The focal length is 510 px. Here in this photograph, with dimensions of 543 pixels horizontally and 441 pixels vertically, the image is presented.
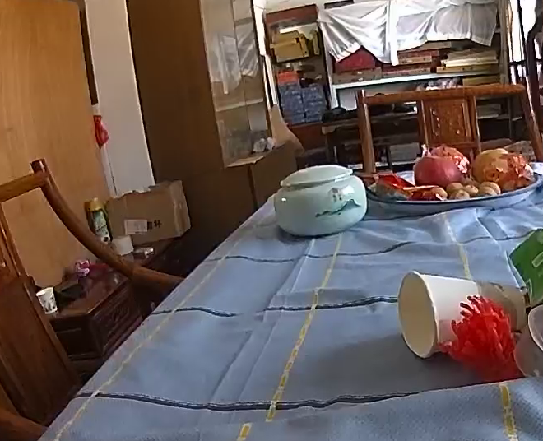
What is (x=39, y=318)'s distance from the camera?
0.963 metres

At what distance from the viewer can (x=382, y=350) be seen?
38.5 centimetres

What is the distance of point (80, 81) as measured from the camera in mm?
2718

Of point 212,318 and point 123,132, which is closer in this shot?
point 212,318

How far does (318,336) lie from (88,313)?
156.1 centimetres

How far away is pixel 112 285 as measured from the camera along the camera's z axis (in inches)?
81.75

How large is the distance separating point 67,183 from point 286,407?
8.268ft

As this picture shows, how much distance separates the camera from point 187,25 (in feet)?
8.939

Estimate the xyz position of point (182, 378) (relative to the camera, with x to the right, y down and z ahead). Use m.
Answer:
(-0.077, 0.124, 0.399)

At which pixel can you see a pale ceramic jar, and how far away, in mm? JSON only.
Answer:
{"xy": [320, 198], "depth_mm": 721}

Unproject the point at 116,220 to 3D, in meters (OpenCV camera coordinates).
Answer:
(-0.830, -0.025, 2.631)

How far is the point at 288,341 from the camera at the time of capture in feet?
1.430

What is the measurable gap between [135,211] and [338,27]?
3.161 meters

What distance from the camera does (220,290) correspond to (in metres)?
0.587

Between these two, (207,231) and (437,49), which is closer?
(207,231)

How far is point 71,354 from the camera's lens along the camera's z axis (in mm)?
1813

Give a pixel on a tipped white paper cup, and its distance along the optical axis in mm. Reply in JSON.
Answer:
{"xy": [439, 312], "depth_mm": 329}

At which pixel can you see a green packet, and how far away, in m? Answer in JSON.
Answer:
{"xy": [542, 260], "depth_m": 0.374}

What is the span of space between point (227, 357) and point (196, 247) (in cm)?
245.9

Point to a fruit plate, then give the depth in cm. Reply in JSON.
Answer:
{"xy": [456, 188], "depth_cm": 78.3}

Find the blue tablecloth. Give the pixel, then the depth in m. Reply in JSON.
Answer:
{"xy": [316, 437], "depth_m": 0.264}

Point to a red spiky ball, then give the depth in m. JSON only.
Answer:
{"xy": [484, 334], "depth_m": 0.297}
